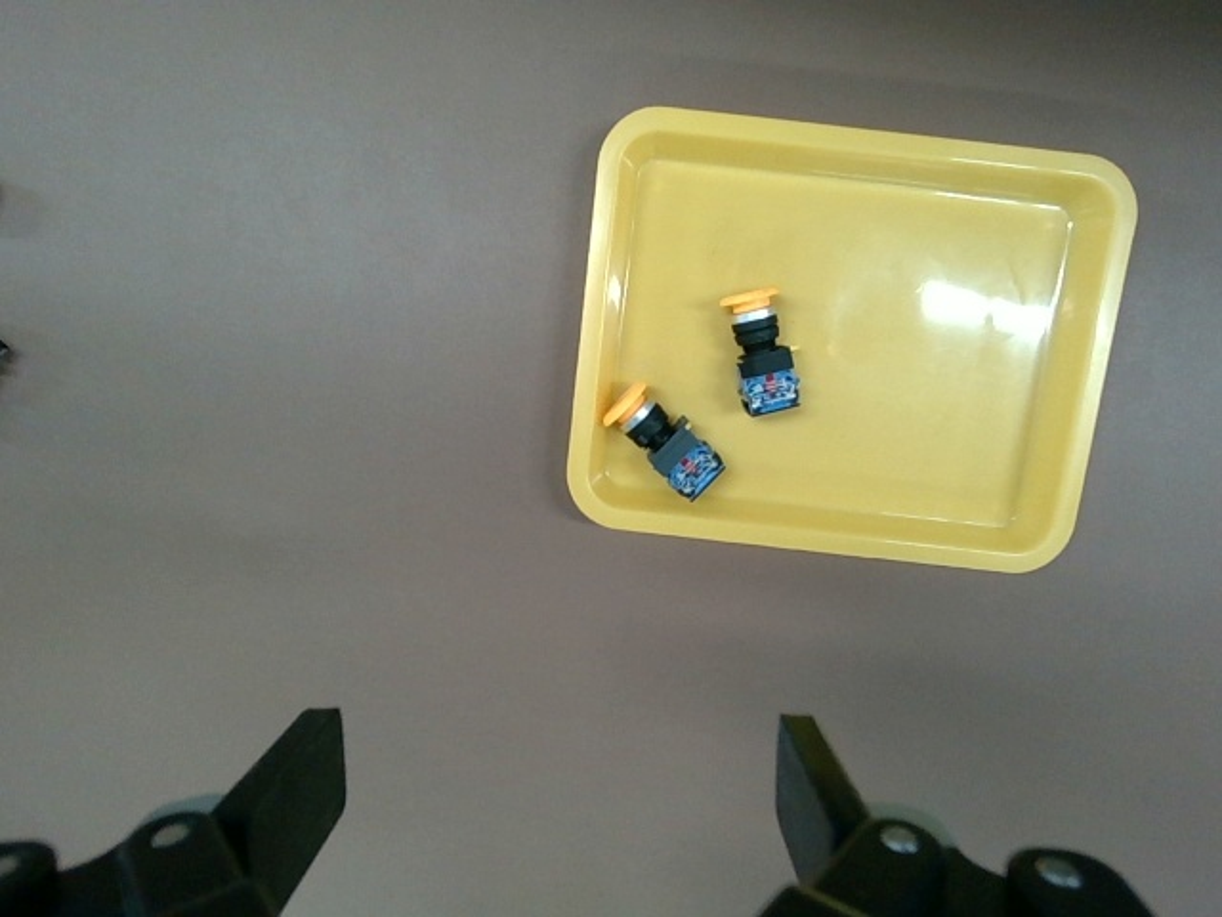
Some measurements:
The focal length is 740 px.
(1) How broad is the yellow tray located at x=948, y=272?
Solution: Around 33.1 centimeters, I'd say.
(2) Find the distance between the yellow tray located at x=948, y=272 and the camera.
Solution: The depth is 48.2 centimeters.
